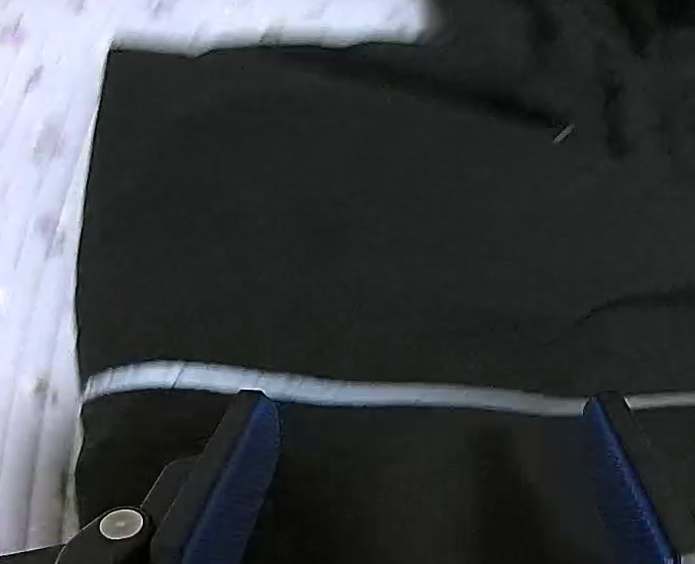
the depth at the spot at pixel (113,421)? Approximately 15.7cm
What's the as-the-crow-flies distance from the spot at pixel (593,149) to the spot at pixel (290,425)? Approximately 20.8cm
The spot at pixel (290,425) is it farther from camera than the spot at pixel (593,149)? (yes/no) No
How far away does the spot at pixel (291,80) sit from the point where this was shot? Approximately 24.9cm
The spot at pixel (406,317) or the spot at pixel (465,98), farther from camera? The spot at pixel (465,98)
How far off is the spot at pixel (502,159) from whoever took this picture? Approximately 25.9cm
